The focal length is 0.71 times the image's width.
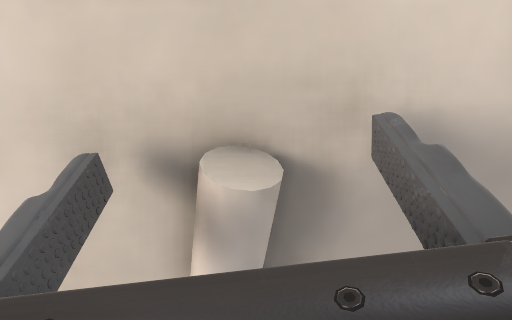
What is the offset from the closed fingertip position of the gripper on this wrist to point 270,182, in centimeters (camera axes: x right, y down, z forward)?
(1.4, 1.1, -0.4)

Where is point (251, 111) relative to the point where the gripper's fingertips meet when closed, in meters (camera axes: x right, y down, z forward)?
(0.006, -0.019, 0.010)

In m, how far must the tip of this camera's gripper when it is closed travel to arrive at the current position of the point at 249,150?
0.017

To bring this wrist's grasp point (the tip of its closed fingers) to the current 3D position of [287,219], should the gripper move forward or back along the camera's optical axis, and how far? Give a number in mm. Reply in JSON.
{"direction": "forward", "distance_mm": 41}

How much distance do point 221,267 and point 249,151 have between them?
5.3 centimetres

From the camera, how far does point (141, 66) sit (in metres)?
0.152

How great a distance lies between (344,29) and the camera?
0.478 ft

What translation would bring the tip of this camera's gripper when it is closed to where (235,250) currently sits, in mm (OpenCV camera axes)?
(0, 41, 4)

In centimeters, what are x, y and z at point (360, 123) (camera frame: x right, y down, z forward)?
(4.7, -1.7, 16.7)

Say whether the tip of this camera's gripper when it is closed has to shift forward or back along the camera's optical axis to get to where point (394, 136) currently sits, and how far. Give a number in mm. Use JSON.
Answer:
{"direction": "back", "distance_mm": 26}

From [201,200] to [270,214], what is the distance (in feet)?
0.098

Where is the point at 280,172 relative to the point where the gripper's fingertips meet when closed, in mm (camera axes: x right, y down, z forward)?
(19, 8, 3)

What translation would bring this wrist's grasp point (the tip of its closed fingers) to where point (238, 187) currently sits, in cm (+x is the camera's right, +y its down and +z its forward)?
(0.2, 1.3, -1.1)

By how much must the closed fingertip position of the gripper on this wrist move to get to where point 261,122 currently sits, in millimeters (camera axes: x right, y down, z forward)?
(11, -15, 13)

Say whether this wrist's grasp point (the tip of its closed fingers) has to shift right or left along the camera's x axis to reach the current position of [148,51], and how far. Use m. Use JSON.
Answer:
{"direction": "left", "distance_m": 0.035}

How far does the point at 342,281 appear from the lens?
6.1 cm

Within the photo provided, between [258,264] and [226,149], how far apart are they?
5.5 cm

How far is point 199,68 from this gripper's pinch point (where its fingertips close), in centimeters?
3.9

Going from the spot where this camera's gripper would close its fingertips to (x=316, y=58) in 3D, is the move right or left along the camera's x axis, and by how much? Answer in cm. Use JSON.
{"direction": "right", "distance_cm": 3.3}

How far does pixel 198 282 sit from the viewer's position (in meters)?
0.065
